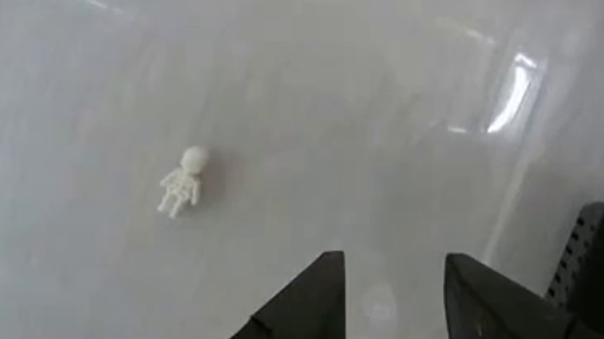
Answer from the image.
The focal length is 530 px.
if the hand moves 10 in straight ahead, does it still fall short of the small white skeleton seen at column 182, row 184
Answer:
nope
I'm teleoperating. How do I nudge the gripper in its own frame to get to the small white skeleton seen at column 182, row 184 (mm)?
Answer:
left by 89 mm, down by 31 mm, forward by 138 mm
